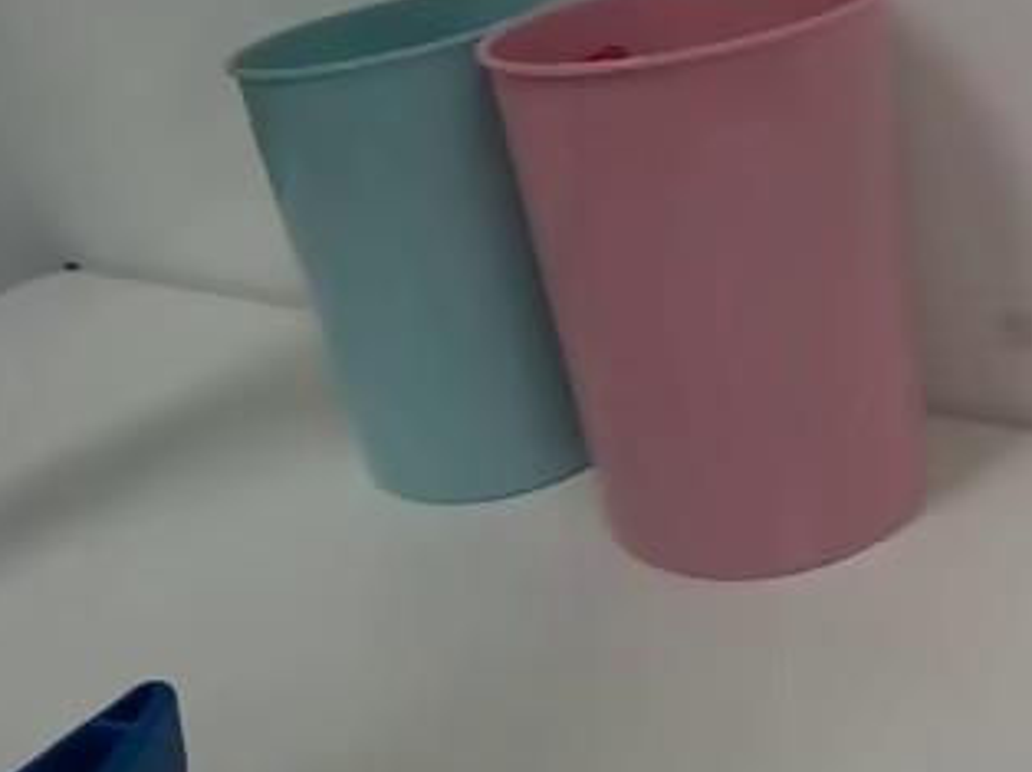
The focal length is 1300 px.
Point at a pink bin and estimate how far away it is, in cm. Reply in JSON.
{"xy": [714, 218], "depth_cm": 46.0}
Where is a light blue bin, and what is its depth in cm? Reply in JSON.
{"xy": [386, 159], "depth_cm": 54.9}
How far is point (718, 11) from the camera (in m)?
0.580
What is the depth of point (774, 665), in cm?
48.6
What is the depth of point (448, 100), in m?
0.542
